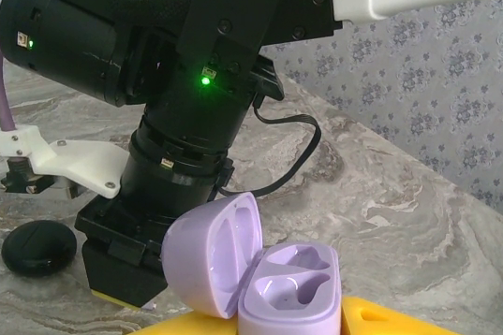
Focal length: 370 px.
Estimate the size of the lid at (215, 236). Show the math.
Actual size ≈ 2.6 cm
Endpoints: (187, 304), (232, 196)
Size in the image = √((232 − 187)² + (304 − 196)²) = 117 px
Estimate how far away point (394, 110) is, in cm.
73.3
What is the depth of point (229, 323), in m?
0.074
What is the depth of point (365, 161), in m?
0.593
